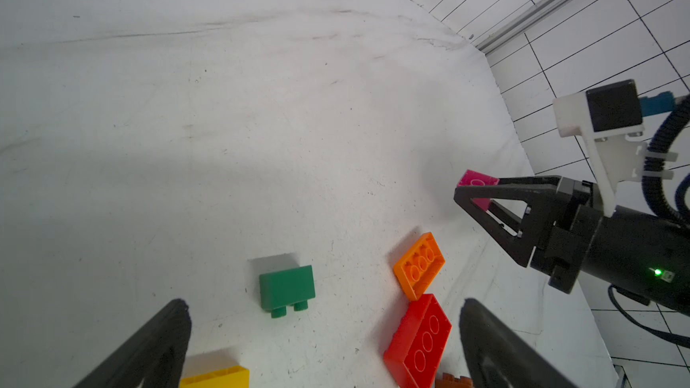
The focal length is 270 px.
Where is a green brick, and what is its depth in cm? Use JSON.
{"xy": [286, 286], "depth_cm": 16.5}
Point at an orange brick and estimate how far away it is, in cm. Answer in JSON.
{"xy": [418, 266], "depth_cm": 25.0}
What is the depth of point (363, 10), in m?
0.39
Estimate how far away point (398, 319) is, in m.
0.23
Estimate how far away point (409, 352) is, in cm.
20.2
